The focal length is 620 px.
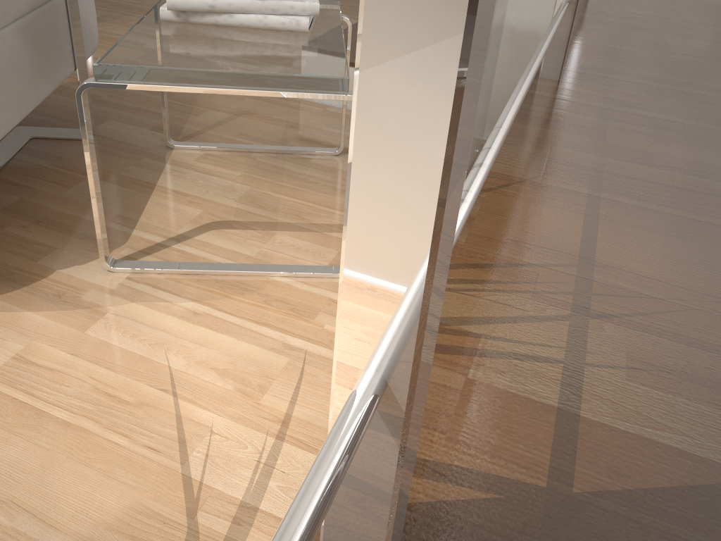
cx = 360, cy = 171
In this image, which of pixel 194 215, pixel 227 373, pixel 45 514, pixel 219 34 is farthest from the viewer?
pixel 194 215

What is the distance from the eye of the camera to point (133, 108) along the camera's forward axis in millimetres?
1810

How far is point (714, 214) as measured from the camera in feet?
1.87

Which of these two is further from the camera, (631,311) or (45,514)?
(45,514)

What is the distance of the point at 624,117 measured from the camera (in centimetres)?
78

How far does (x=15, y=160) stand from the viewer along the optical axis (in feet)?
4.86

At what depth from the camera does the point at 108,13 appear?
272cm

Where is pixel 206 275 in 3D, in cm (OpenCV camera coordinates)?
(-29, 19, 115)

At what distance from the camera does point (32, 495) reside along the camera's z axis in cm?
75

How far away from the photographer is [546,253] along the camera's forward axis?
493 mm

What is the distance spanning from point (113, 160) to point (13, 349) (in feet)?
2.12

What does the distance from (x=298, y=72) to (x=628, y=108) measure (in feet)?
1.61

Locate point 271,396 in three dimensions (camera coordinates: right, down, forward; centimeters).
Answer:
(-13, 33, 91)

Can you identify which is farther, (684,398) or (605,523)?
(684,398)

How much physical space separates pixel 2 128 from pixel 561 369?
114cm

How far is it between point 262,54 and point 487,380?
80 centimetres

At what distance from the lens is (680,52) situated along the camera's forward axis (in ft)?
3.55

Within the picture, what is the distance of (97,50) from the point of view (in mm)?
2256

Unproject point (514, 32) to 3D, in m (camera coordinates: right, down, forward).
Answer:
(0.41, -0.37, 1.65)

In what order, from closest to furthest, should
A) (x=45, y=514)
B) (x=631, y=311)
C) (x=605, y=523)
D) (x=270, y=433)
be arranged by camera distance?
(x=605, y=523)
(x=631, y=311)
(x=45, y=514)
(x=270, y=433)

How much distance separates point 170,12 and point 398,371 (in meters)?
1.12

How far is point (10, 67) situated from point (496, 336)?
44.8 inches

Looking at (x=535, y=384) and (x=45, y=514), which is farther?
(x=45, y=514)
